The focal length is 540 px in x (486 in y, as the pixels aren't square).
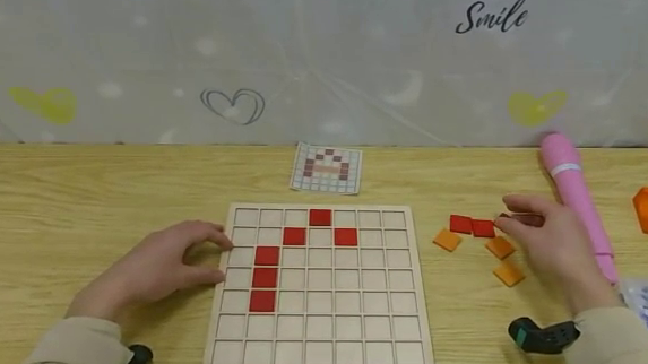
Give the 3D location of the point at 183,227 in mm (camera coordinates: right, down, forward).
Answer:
(-145, 52, 563)

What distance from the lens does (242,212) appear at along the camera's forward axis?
652 millimetres

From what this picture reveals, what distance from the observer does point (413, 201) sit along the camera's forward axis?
0.669 m

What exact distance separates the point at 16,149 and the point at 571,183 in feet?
2.342

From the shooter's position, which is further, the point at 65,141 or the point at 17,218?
the point at 65,141

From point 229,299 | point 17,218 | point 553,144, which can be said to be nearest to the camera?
point 229,299

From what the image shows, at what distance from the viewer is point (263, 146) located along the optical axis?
733mm

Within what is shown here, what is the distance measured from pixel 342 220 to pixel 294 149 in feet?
0.478

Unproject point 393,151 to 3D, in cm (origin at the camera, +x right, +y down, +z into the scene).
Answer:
(9.5, -4.8, 73.3)

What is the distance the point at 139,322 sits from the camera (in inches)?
21.95

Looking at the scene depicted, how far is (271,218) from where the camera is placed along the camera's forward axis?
646 millimetres

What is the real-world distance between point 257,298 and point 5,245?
296 mm

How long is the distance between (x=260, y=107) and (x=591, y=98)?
1.411ft

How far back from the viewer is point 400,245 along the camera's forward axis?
62.2 centimetres

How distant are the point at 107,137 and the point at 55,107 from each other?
0.076 meters

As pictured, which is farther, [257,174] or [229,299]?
[257,174]

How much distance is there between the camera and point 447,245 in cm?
62.7

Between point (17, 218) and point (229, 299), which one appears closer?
point (229, 299)

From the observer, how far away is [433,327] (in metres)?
0.559

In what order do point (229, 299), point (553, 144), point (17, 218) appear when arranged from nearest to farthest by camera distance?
point (229, 299) < point (17, 218) < point (553, 144)

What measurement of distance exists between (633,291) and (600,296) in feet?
0.335

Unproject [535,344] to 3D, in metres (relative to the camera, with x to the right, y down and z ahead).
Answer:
(0.196, 0.165, 0.503)

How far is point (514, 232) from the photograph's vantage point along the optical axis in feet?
1.936
